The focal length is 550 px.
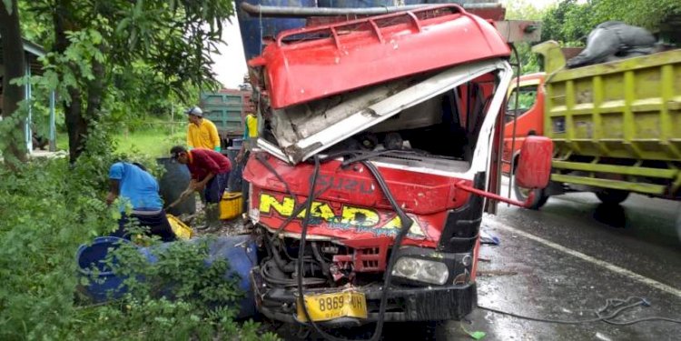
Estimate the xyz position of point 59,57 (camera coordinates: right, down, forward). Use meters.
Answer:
(-1.48, -0.59, 2.90)

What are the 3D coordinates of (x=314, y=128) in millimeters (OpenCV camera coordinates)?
(-156, -251, 3305)

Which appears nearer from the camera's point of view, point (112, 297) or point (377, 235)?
point (377, 235)

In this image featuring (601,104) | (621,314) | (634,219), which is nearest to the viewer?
(621,314)

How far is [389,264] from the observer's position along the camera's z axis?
301 centimetres

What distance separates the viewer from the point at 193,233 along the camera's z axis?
22.2ft

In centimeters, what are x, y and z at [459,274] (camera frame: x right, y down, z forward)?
(67, 58, 307)

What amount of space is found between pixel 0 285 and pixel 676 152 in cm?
578

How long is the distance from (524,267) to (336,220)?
10.1ft

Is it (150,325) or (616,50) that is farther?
(616,50)

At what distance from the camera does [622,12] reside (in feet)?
38.1

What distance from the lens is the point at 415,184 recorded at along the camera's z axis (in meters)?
3.13

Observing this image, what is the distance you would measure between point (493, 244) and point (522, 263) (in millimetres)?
619

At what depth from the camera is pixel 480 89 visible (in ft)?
12.8

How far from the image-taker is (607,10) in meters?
12.0

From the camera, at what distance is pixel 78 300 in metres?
3.69

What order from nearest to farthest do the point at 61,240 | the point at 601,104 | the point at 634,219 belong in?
the point at 61,240, the point at 601,104, the point at 634,219

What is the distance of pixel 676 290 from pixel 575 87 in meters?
2.92

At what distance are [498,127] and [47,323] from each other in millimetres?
2818

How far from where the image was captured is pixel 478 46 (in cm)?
332

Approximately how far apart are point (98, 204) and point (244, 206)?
10.3 feet

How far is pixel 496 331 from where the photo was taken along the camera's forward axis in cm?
393

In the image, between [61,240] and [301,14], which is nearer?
[61,240]
